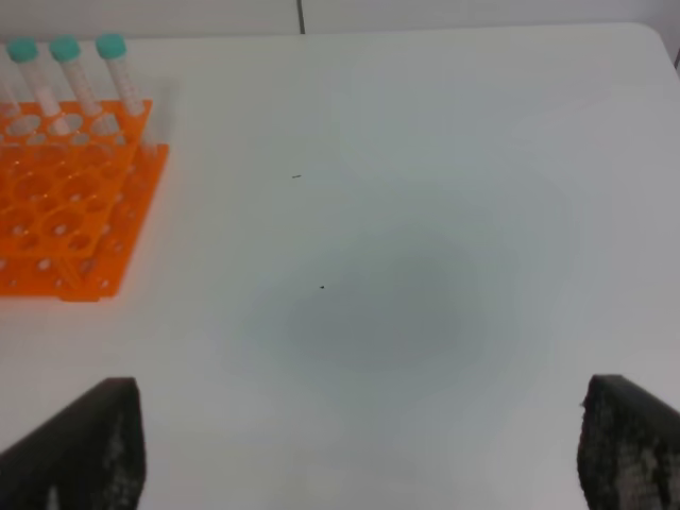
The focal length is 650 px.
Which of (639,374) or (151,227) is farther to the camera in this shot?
(151,227)

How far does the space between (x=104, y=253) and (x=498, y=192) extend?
0.313 m

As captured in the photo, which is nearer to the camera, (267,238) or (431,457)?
(431,457)

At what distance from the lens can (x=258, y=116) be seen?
60.7 centimetres

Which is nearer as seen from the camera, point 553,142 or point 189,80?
point 553,142

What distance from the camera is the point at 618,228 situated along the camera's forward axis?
502 mm

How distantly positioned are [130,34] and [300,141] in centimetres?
25.9

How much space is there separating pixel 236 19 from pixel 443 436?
0.485 metres

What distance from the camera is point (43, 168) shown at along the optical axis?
1.621 ft

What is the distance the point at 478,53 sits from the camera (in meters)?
0.661

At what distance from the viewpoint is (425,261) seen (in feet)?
1.598

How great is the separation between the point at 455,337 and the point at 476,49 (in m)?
0.353

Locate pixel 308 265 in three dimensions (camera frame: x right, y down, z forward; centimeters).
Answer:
(-2.5, 0.7, 48.8)

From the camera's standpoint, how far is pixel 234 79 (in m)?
0.645

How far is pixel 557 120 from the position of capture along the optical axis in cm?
58.9

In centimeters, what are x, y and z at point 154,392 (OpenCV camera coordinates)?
(-12.2, 8.9, 42.3)

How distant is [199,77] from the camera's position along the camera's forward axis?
0.650 meters

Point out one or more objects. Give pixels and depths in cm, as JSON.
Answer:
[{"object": "rack", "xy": [63, 202], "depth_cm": 46.6}]
